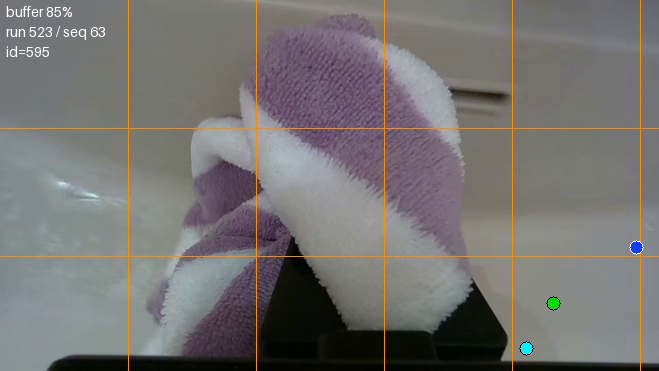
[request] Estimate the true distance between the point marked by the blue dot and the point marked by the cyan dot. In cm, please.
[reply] Just about 10.3 centimetres.
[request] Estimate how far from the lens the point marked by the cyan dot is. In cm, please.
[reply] That's 19.9 centimetres.
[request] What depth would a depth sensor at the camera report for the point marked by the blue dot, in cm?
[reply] It's 21.8 centimetres away.
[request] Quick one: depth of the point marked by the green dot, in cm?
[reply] The depth is 20.9 centimetres.
